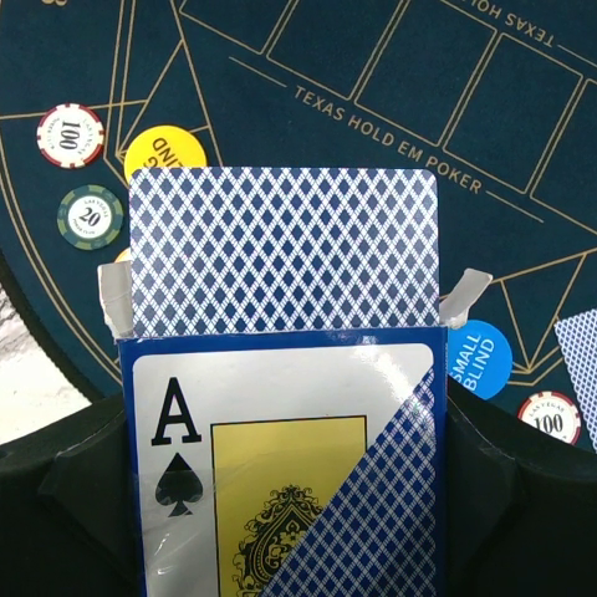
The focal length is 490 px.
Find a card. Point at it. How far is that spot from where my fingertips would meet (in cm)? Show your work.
Where the fingertips would meet: pixel (300, 366), depth ≈ 14.9 cm
Card: pixel (253, 428), depth ≈ 9.6 cm
Forward = object depth - fingertip depth = 9.6 - 14.9 = -5.3 cm
Right of the fingertips ≈ -0.7 cm
Down from the fingertips ≈ 0.6 cm
Distance = √(forward² + right² + down²) = √((-5.3)² + (-0.7)² + 0.6²) = 5.4 cm
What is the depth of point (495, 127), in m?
0.310
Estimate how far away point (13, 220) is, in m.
0.297
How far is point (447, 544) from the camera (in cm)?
10.1
